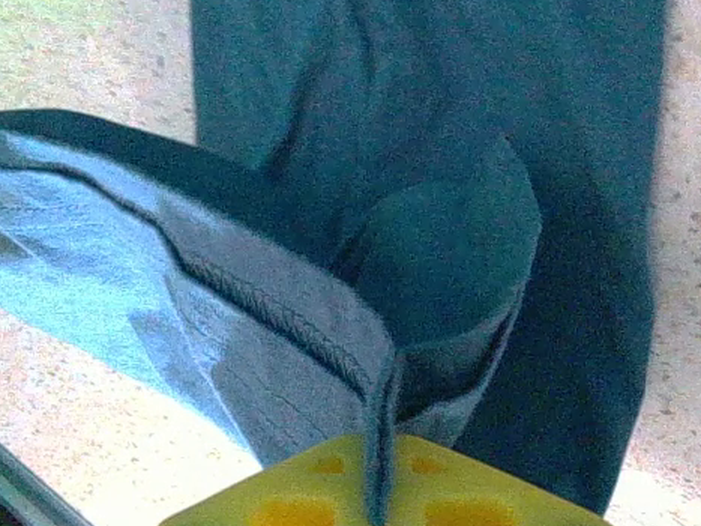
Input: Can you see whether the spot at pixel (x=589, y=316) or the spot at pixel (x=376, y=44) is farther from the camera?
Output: spot at pixel (x=376, y=44)
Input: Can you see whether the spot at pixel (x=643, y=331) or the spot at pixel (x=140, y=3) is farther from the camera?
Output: spot at pixel (x=140, y=3)
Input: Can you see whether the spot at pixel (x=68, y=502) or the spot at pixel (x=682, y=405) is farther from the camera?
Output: spot at pixel (x=68, y=502)
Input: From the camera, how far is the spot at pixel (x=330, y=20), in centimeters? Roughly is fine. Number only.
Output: 23
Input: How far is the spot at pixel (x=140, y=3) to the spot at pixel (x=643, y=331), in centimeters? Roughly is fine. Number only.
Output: 27
